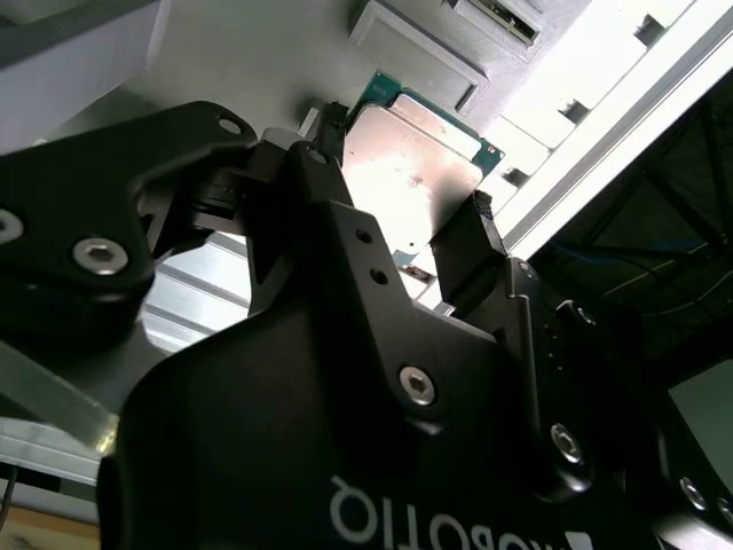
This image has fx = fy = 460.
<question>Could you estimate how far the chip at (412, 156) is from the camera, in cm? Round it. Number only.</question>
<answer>15</answer>
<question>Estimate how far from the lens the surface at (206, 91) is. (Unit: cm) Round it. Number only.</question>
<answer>20</answer>
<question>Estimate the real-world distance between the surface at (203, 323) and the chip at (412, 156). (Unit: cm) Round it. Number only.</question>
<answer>22</answer>
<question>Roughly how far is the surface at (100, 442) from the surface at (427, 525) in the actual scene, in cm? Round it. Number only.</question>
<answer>5</answer>
